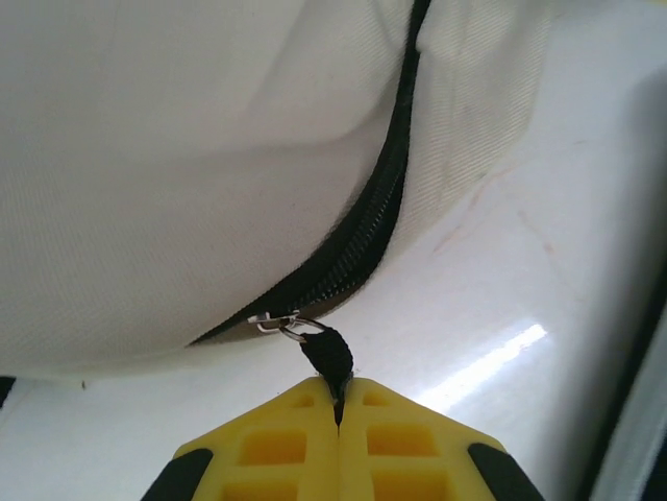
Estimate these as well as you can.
Q1. Report the depth value at the spot at pixel 250,227. (in centimeters)
A1. The spot at pixel 250,227 sits 15.0 centimeters from the camera.

Q2. Let me know the depth of the spot at pixel 483,71. (in centimeters)
A2. The z-distance from the camera to the spot at pixel 483,71 is 14.7 centimeters.

Q3. How far does the spot at pixel 25,186 sit from the spot at pixel 250,227? (in centimeters)
A3. The distance separating the spot at pixel 250,227 and the spot at pixel 25,186 is roughly 7.8 centimeters.

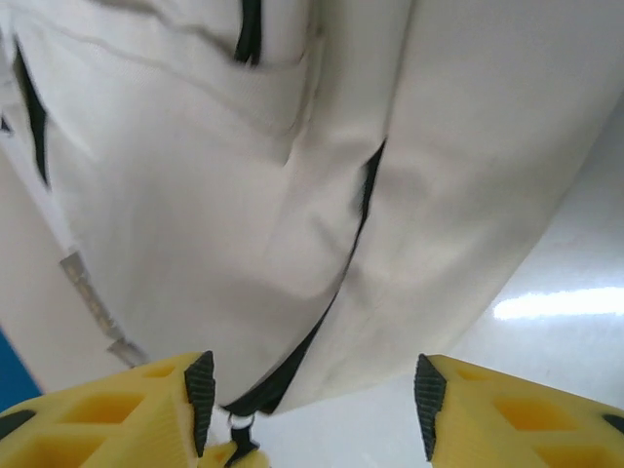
Q4. Report the depth value at the spot at pixel 45,302. (in centimeters)
A4. The spot at pixel 45,302 sits 66.5 centimeters from the camera.

Q5. Let me know the depth of the spot at pixel 509,247. (in centimeters)
A5. The z-distance from the camera to the spot at pixel 509,247 is 11.5 centimeters.

Q6. How far does the spot at pixel 507,166 sit from the spot at pixel 484,262? (in centimeters)
A6. The distance separating the spot at pixel 484,262 and the spot at pixel 507,166 is roughly 3.2 centimeters.

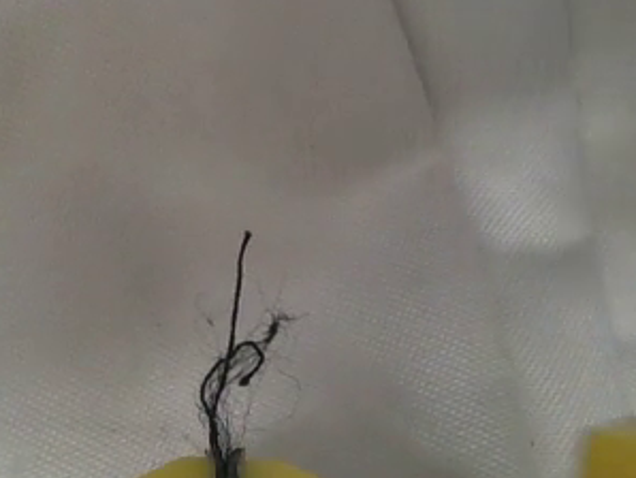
Q7. Report the depth value at the spot at pixel 609,62. (in centimeters)
A7. The spot at pixel 609,62 sits 16.0 centimeters from the camera.

Q8. Let me know the depth of the spot at pixel 519,80. (in centimeters)
A8. The z-distance from the camera to the spot at pixel 519,80 is 15.8 centimeters.

Q9. How far does the spot at pixel 299,374 sit from the spot at pixel 564,37? (in centimeters)
A9. The distance separating the spot at pixel 564,37 and the spot at pixel 299,374 is roughly 7.8 centimeters.

